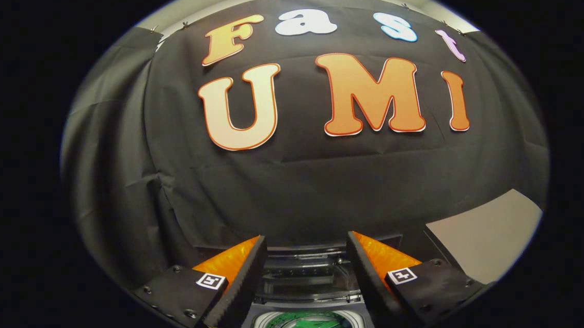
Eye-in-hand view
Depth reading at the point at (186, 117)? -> Approximately 57 cm.
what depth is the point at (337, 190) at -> Approximately 57 cm.
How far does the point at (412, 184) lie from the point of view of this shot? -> Approximately 52 cm.
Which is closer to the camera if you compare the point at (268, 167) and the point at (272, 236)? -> The point at (268, 167).
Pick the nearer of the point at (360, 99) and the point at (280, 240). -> The point at (360, 99).
